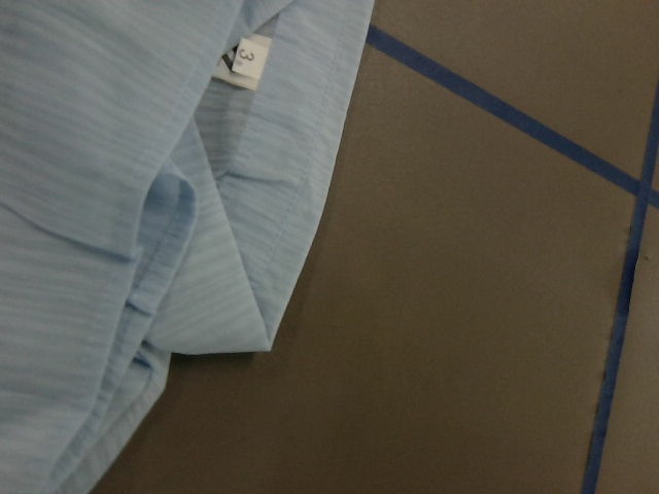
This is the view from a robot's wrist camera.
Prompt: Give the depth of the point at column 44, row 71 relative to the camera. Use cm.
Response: 16.4 centimetres

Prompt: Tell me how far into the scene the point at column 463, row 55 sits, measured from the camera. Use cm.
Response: 24.1 centimetres

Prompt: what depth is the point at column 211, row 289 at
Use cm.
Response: 17.5 centimetres

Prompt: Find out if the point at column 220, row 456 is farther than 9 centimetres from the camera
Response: Yes

